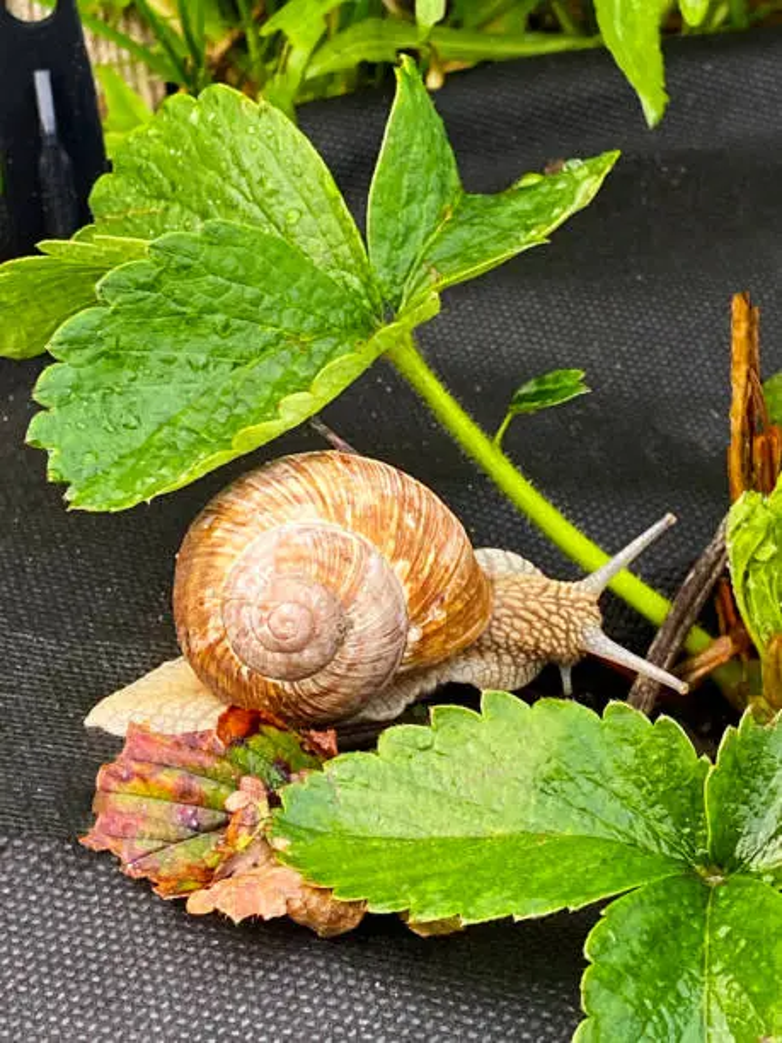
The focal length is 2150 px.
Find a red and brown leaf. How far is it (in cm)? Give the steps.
Location: (212, 820)
Edges: (116, 759), (362, 916)
Apparent span = sqrt((362 - 116)^2 + (916 - 759)^2) = 292 px
Actual span: about 3.6 cm
Depth = focal length * actual span / apparent span = 2150 * 3.6 / 292 = 26.5 cm
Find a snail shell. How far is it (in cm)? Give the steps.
Location: (324, 585)
Edges: (174, 616), (474, 558)
Apparent span = sqrt((474 - 174)^2 + (616 - 558)^2) = 306 px
Actual span: about 4.0 cm
Depth = focal length * actual span / apparent span = 2150 * 4.0 / 306 = 28.1 cm
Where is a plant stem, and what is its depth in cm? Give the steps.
Location: (527, 491)
Edges: (387, 351), (697, 651)
Apparent span = sqrt((697 - 387)^2 + (651 - 351)^2) = 431 px
Actual span: about 5.7 cm
Depth = focal length * actual span / apparent span = 2150 * 5.7 / 431 = 28.4 cm
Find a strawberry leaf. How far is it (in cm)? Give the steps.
Location: (500, 812)
Edges: (275, 835), (701, 791)
Apparent span = sqrt((701 - 275)^2 + (835 - 791)^2) = 428 px
Actual span: about 4.9 cm
Depth = focal length * actual span / apparent span = 2150 * 4.9 / 428 = 24.6 cm
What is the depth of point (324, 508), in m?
0.279
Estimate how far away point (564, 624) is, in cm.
29.6
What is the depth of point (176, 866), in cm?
26.2
